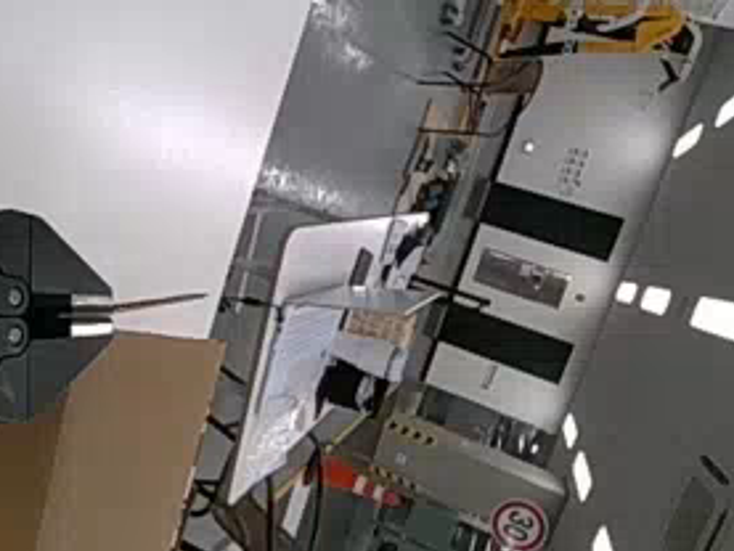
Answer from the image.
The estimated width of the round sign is 44 centimetres.
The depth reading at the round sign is 465 centimetres.
